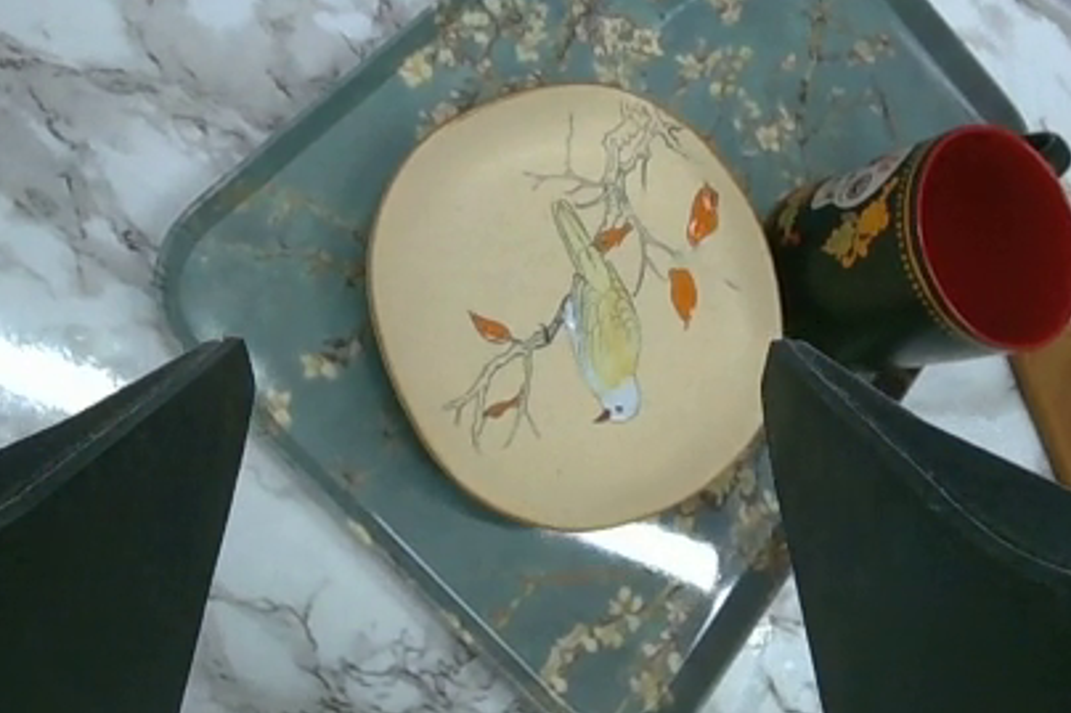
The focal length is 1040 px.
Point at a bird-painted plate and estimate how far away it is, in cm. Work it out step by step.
Location: (579, 316)
Edges: (501, 99), (652, 513)
Size in the image = √((652 − 501)² + (513 − 99)²) = 441 px
Real size ≈ 19.5 cm
Distance = focal length × real size / size in the image = 1040 × 19.5 / 441 = 46.0 cm
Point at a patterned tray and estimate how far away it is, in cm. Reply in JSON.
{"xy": [809, 64], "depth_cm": 58.7}
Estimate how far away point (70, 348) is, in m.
0.402
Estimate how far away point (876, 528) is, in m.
0.103
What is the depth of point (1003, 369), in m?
0.601
